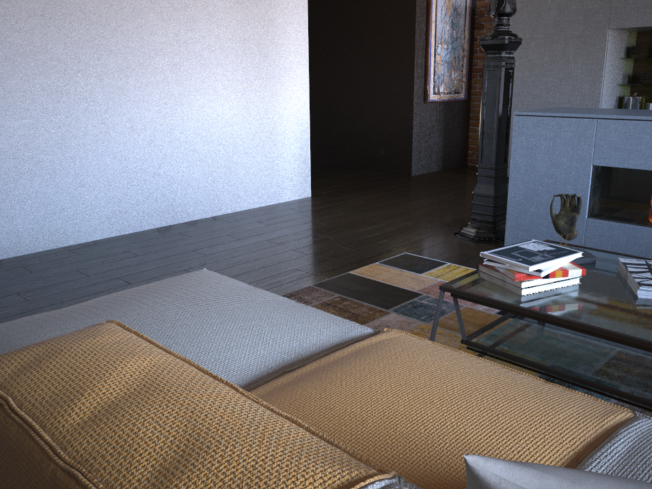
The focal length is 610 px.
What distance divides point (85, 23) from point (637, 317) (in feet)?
11.6

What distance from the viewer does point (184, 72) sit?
14.2ft

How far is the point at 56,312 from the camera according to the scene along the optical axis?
1839 millimetres

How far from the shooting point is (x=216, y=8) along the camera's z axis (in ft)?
14.5

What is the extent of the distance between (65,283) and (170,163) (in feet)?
4.69

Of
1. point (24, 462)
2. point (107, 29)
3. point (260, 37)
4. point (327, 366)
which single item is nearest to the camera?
point (24, 462)

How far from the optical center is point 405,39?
6.22 metres

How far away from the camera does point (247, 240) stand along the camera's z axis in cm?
404

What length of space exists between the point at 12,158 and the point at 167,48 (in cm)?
129

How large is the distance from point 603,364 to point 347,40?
5.61 m

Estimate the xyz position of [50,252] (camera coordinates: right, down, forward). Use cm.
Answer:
(-174, 5, 382)

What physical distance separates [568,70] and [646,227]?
112 inches

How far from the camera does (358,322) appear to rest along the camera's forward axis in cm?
267

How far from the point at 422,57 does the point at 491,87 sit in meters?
2.63

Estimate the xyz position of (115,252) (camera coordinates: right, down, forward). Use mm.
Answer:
(-1318, 49, 3805)

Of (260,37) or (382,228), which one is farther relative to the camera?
(260,37)

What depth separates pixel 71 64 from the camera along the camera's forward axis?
377cm

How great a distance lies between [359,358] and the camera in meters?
1.46

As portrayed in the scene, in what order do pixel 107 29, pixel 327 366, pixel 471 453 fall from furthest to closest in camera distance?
pixel 107 29 → pixel 327 366 → pixel 471 453

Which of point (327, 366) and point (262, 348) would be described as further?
point (262, 348)

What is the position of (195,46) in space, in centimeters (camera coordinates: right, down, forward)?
(-94, -142, 436)

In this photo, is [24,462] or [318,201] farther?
[318,201]

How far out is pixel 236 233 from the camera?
13.9 ft
